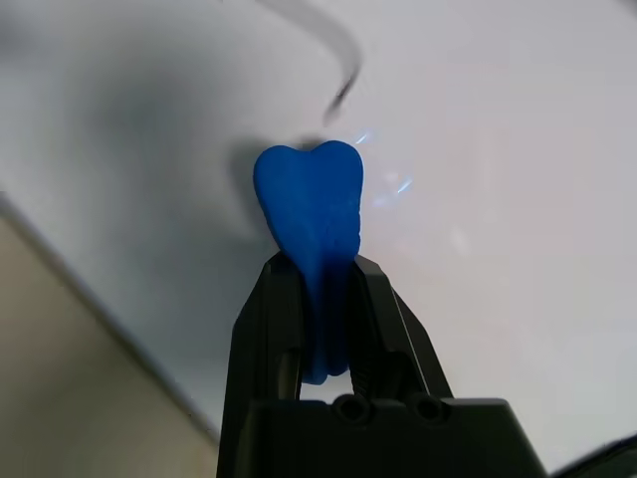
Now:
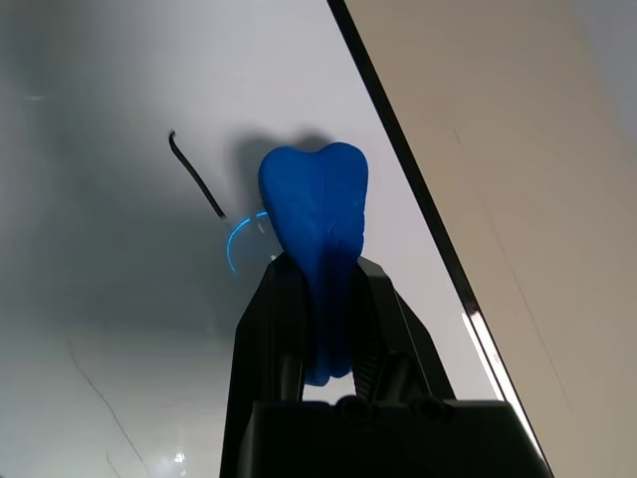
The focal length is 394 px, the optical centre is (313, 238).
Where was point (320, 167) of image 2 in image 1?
moved
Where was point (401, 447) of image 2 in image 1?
on the gripper
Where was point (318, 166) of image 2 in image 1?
moved
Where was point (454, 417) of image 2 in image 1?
on the gripper
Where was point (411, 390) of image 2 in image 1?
on the gripper
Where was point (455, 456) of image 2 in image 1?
on the gripper
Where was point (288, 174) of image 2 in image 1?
moved
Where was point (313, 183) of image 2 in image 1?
moved
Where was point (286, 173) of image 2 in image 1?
moved
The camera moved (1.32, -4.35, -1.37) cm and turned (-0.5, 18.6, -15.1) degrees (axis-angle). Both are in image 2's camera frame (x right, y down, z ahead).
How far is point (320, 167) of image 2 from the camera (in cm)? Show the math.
In image 1: it moved, so can't triangulate
Estimated depth ≈ 12.2 cm
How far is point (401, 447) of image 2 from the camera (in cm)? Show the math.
In image 1: it moves with the camera, so can't triangulate
Estimated depth ≈ 6.0 cm
